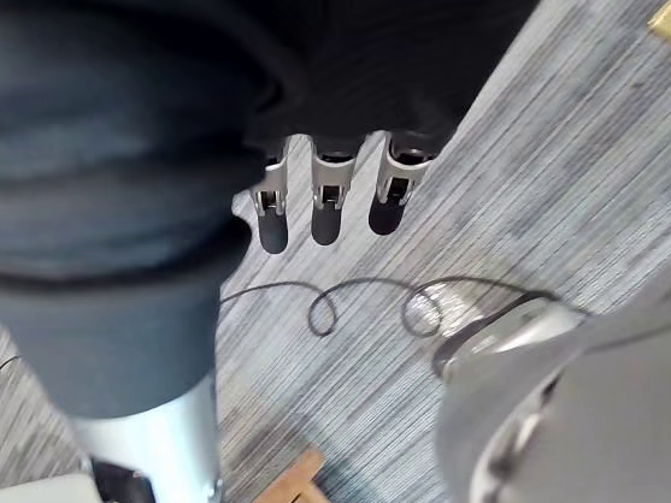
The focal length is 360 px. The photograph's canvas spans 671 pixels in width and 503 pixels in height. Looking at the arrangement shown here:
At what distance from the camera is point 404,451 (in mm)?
604

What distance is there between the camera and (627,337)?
7.85 inches

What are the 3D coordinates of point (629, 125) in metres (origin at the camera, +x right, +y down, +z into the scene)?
(0.376, -0.161, 0.505)

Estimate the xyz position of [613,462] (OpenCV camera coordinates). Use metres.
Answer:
(0.117, 0.090, 0.157)

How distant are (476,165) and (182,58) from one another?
59.9cm

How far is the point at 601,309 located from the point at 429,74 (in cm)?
57.0

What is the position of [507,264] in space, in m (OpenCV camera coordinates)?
(0.252, 0.020, 0.558)

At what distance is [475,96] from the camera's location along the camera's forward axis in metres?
0.085

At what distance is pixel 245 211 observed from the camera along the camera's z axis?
2.427 feet

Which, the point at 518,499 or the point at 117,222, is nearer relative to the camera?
the point at 117,222

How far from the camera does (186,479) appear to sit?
58 millimetres

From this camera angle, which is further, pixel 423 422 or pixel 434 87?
pixel 423 422

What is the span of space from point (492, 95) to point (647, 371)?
498mm

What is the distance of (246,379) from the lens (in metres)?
0.726

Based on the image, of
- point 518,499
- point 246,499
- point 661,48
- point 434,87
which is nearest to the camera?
point 434,87

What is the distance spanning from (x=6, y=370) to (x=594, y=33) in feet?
5.416

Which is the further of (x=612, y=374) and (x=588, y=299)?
(x=588, y=299)

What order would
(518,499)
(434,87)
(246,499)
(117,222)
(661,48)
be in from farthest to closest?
(246,499) → (661,48) → (518,499) → (434,87) → (117,222)

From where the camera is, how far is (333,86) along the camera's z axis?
0.065 meters

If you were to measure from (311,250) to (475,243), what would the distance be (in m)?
0.279

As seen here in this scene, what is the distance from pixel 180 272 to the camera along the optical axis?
48mm

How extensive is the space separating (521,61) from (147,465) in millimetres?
656

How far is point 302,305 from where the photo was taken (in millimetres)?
685
